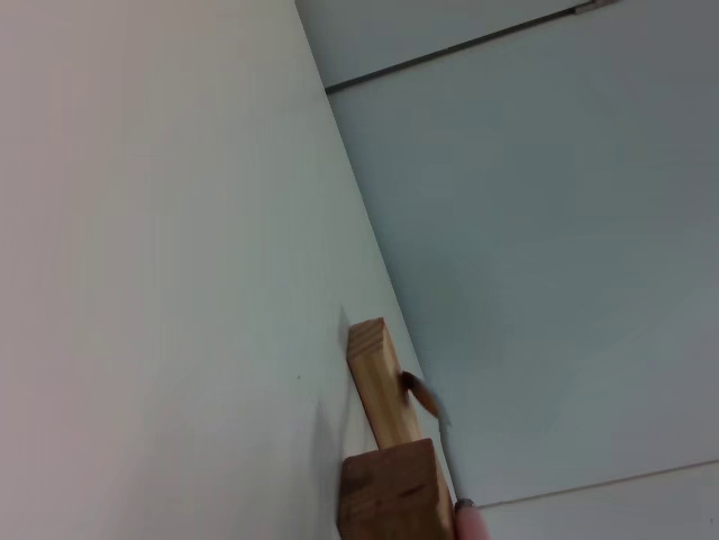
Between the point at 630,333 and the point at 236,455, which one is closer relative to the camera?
the point at 236,455

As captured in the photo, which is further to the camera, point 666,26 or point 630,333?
point 630,333

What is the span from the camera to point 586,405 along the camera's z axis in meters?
0.55

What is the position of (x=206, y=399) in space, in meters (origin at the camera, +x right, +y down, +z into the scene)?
(-0.028, 0.025, 0.133)

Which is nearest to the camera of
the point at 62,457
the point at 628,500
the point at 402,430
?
the point at 62,457

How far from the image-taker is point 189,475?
4.65 inches

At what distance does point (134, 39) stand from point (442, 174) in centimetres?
33.5

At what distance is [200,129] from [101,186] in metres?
0.06

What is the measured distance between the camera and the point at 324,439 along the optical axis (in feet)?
0.67

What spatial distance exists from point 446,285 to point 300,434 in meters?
0.34

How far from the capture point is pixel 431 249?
0.49m

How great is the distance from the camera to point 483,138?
454 mm

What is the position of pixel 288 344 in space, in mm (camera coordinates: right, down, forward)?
(-18, 21, 197)

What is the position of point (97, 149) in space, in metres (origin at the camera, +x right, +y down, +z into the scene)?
(-0.044, -0.021, 0.119)

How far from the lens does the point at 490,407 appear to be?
559mm

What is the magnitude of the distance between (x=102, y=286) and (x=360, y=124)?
0.36 meters

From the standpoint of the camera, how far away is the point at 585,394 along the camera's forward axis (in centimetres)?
54.8

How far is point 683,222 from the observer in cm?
47.5

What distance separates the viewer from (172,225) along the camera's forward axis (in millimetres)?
141

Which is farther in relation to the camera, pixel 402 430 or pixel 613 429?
pixel 613 429

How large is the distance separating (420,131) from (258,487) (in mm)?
344

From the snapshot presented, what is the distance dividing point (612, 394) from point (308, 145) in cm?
35.2

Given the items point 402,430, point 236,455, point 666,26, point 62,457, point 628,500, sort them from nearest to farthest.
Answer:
point 62,457, point 236,455, point 402,430, point 666,26, point 628,500
